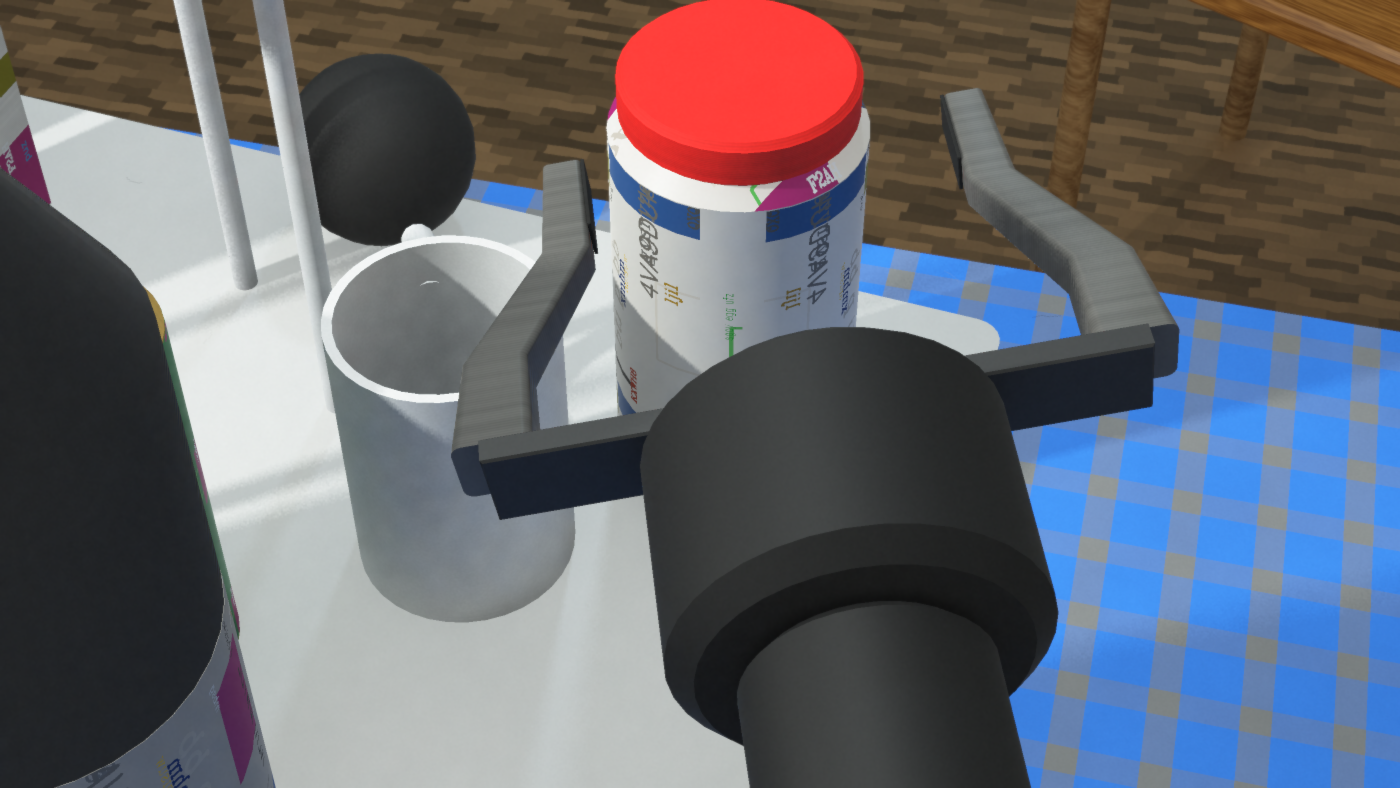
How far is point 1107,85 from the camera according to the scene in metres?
2.296

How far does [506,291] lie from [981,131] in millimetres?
212

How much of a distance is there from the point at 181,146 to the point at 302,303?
0.101 metres

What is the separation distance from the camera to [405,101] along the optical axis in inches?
28.38

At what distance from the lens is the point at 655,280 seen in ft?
1.987

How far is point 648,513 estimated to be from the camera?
396 mm

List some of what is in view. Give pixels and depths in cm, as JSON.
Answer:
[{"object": "ball", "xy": [385, 147], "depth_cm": 71.6}, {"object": "jar", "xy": [731, 189], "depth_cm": 57.6}]

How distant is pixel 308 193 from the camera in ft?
2.099

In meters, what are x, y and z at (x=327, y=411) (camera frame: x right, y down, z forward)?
(-0.123, 0.006, 0.708)

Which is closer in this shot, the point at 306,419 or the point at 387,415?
the point at 387,415

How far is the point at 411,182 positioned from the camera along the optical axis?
722mm

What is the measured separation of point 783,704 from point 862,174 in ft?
0.882

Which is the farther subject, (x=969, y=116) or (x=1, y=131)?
(x=1, y=131)

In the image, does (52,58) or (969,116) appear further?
(52,58)

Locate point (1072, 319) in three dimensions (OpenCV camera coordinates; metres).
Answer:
(0.128, -0.026, 0.740)

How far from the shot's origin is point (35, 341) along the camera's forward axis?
373 millimetres

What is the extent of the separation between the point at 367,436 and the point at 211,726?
15.4 cm

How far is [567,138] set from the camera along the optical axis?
223.3 centimetres
